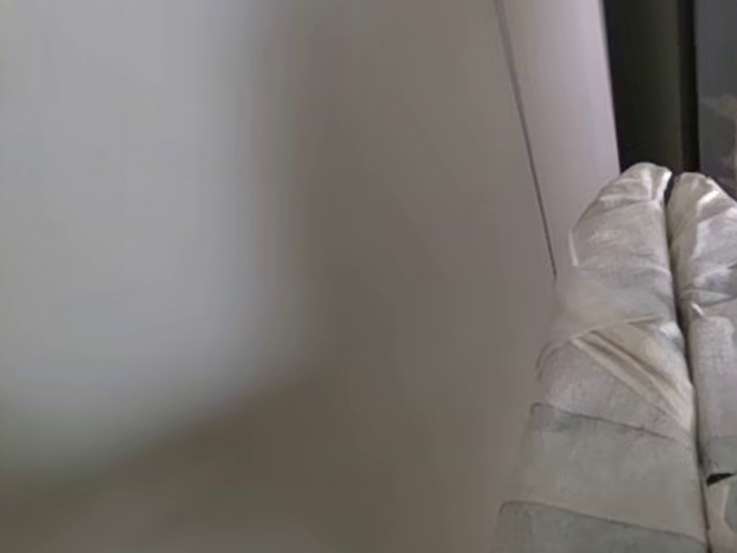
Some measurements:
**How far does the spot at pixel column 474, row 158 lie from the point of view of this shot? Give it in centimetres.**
Close to 55.3 centimetres.

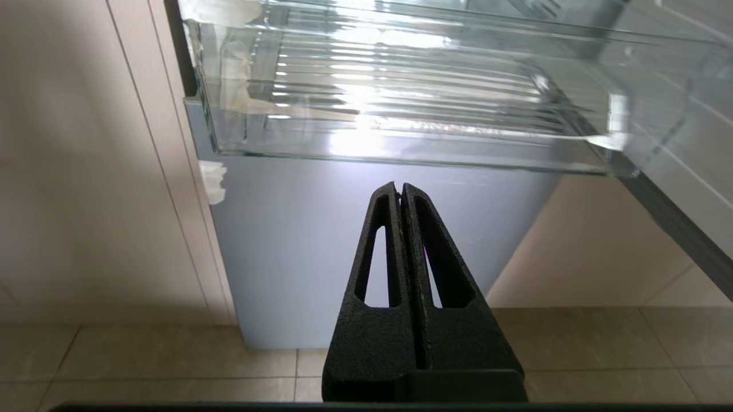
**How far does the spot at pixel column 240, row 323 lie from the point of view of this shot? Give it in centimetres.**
Close to 95.3 centimetres.

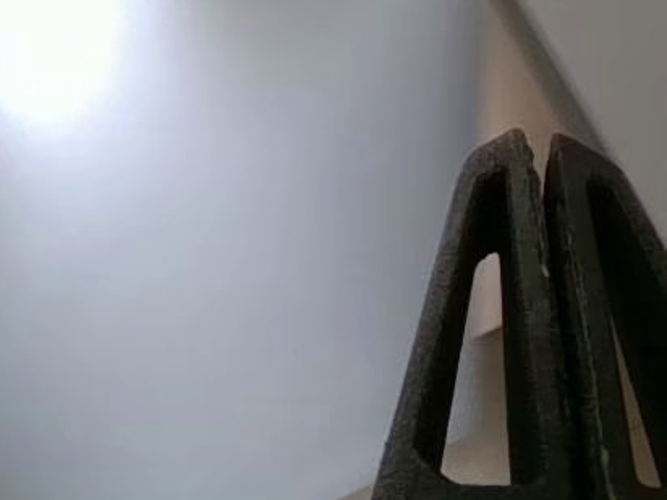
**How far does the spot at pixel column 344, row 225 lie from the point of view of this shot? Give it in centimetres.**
Close to 97.6 centimetres.

